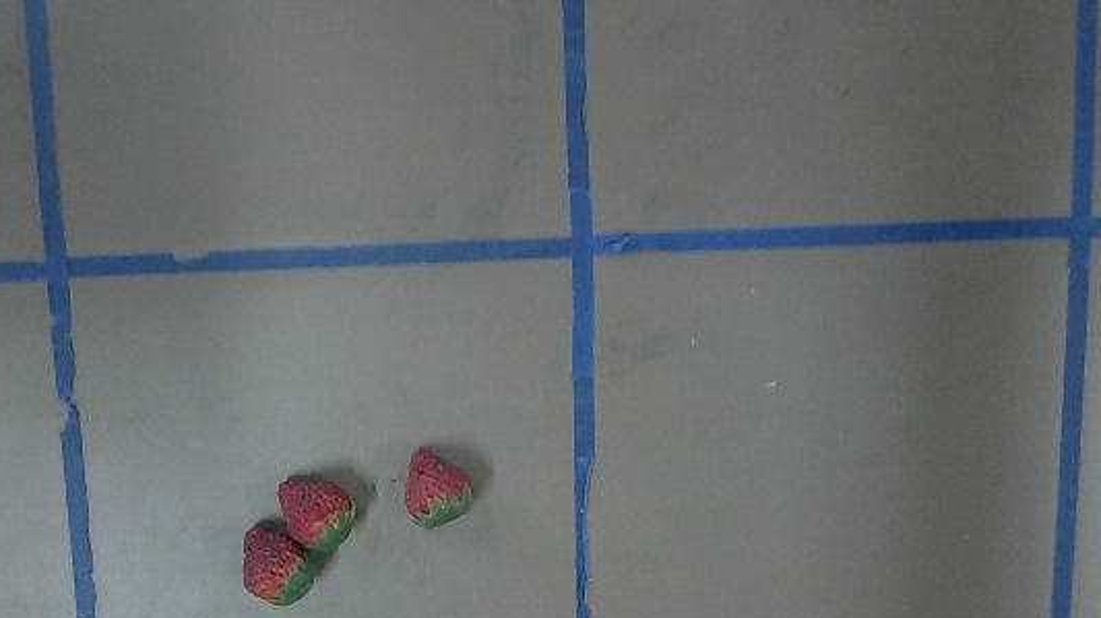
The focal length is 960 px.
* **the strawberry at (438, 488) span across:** 3 cm
